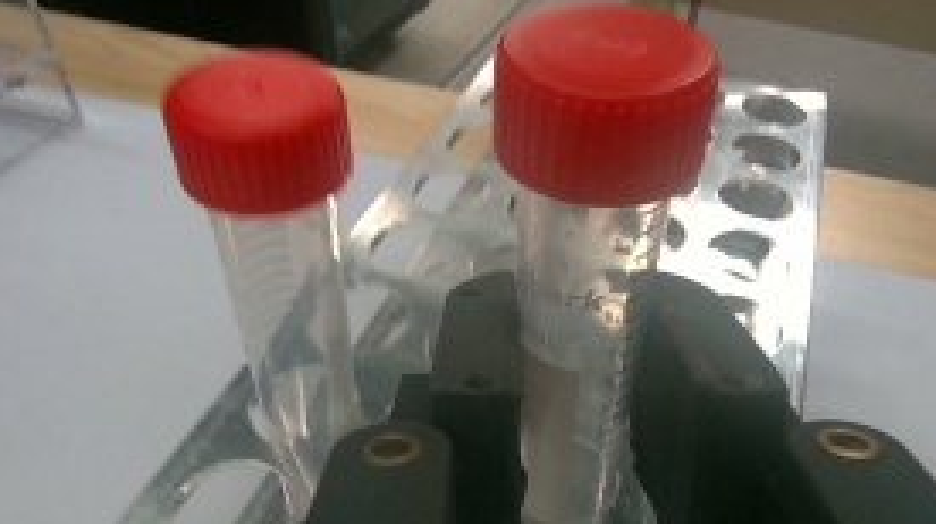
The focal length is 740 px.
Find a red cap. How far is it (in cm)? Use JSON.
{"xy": [256, 120], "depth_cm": 8.3}
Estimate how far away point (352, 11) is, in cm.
156.4
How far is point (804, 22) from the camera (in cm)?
129.1
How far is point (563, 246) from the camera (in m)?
0.066
